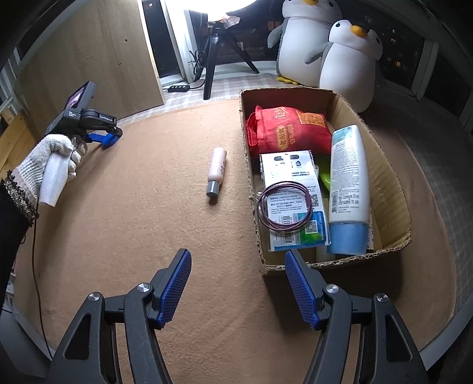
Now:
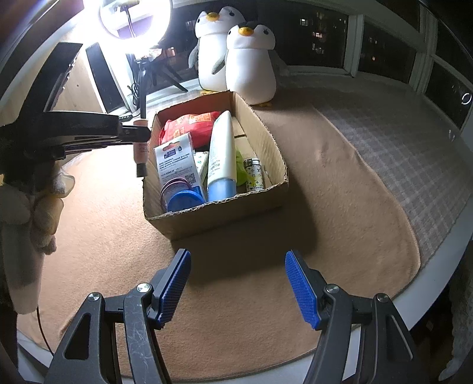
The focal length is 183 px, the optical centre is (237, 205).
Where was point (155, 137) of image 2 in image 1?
[245, 126]
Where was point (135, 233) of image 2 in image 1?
[208, 255]
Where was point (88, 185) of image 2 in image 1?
[129, 166]
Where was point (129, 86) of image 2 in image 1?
[192, 51]
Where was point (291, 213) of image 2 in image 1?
[387, 257]
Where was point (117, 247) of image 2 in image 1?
hidden
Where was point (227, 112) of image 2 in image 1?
[355, 128]
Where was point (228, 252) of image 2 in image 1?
hidden
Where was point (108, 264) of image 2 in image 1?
hidden
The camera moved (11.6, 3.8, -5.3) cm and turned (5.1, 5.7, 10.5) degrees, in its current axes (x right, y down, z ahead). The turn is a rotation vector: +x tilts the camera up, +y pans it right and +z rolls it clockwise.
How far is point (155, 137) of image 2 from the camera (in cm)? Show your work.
In image 1: (245, 126)
Lens distortion: too large to triangulate
Depth: about 28.6 cm
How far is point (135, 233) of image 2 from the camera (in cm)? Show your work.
In image 1: (208, 255)
Lens distortion: too large to triangulate
Depth: about 24.5 cm
